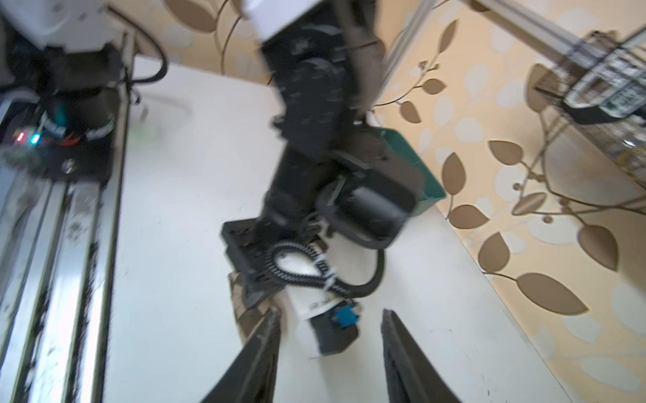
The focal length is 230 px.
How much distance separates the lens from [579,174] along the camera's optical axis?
45.5cm

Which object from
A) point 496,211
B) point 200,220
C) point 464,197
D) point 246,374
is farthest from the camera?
point 464,197

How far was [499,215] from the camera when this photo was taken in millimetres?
570

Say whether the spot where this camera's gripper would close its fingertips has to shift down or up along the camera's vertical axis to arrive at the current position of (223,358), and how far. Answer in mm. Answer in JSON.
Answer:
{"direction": "down", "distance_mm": 124}

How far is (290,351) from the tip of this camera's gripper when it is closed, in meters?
0.245

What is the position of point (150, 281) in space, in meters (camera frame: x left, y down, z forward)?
(0.216, 0.097, 0.273)

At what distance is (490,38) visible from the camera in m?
0.572

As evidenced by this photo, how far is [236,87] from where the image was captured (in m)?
0.592

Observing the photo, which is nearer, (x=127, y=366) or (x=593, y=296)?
(x=127, y=366)

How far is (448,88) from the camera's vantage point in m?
0.663

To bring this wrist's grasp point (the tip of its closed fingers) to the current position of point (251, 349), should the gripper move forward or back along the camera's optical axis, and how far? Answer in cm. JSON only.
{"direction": "back", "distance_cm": 2.4}

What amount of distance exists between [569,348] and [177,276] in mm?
750

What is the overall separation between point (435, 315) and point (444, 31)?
2.369ft

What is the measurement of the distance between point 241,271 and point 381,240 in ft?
0.399

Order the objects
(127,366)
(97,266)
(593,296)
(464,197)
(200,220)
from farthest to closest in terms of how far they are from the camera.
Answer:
(464,197), (593,296), (200,220), (97,266), (127,366)

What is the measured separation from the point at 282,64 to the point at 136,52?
0.604 meters

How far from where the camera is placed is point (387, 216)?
173 mm

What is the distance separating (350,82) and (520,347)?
2.066ft

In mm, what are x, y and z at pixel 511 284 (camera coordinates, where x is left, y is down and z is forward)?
(-444, 204, 553)

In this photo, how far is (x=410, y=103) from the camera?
30.25 inches

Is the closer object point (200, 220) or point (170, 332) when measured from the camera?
point (170, 332)

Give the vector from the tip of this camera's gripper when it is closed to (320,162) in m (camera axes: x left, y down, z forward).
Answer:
(0.006, -0.073, 0.068)

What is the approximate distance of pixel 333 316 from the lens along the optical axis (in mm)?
194

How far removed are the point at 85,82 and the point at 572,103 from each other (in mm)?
678

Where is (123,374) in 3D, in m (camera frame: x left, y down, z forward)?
(0.201, 0.163, 0.221)

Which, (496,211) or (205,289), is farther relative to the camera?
(496,211)

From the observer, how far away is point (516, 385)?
0.412 m
